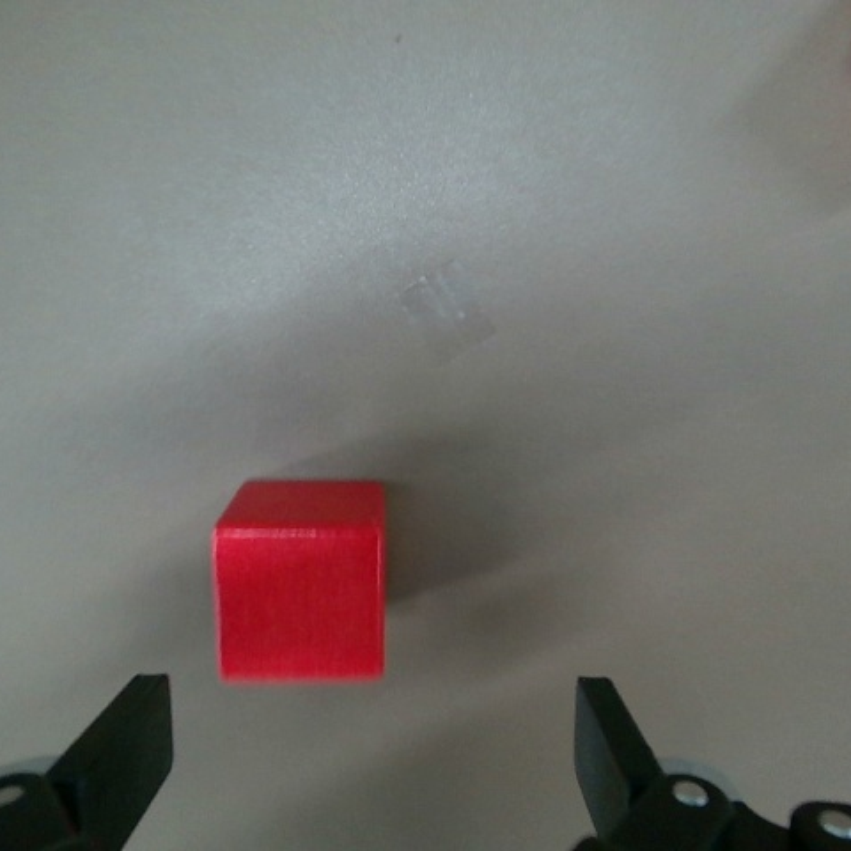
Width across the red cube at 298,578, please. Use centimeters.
5.0
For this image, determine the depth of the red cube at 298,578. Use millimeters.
200
